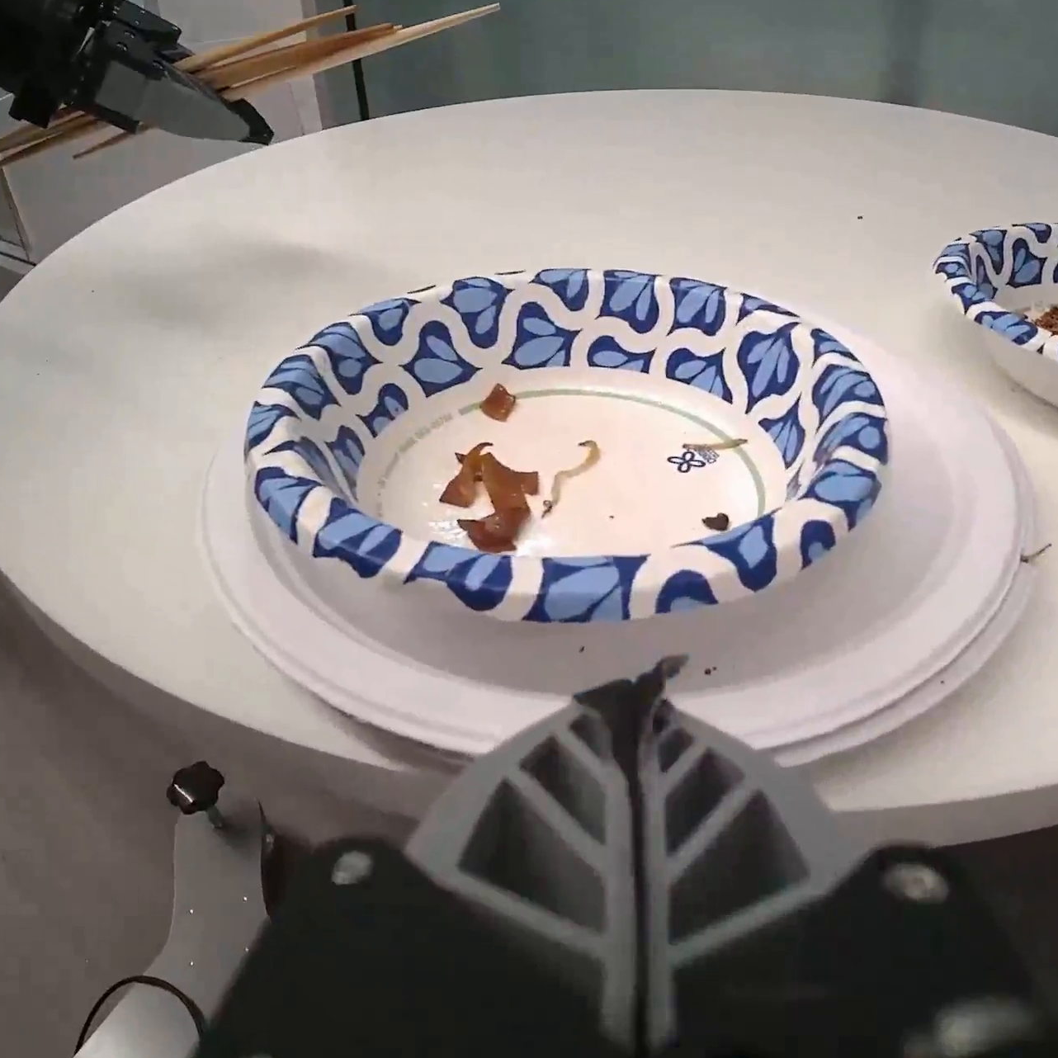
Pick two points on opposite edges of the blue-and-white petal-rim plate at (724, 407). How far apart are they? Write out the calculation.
Real size ≈ 16.7 cm
Opposite edges: (244, 452), (888, 438)
Size in pixels = √((888 - 244)² + (452 - 438)²) = 644 px
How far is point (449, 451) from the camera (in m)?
0.275
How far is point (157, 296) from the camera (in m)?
0.442
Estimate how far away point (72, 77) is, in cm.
32.6
